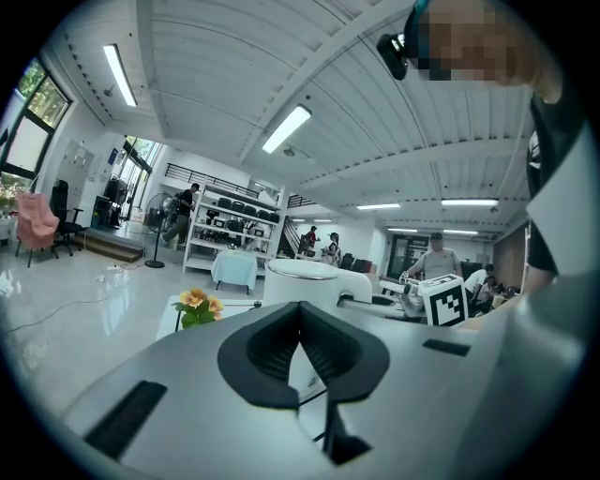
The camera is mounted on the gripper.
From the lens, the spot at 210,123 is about 1920 millimetres away.
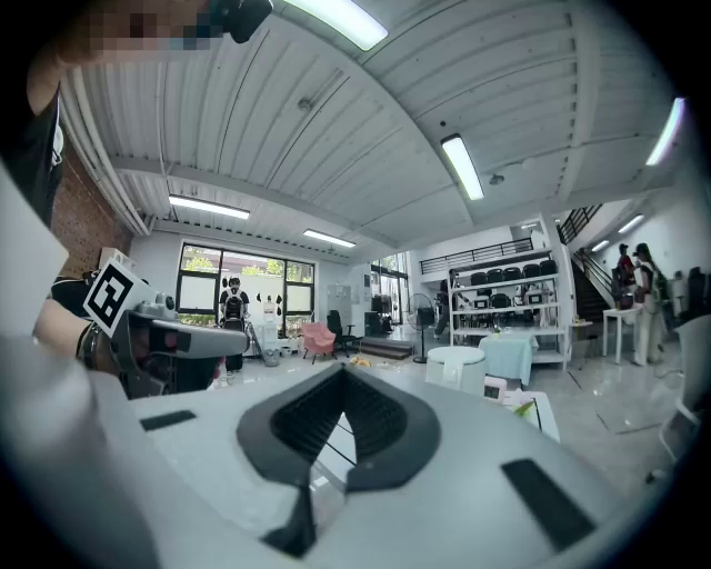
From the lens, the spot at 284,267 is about 4561 millimetres away.
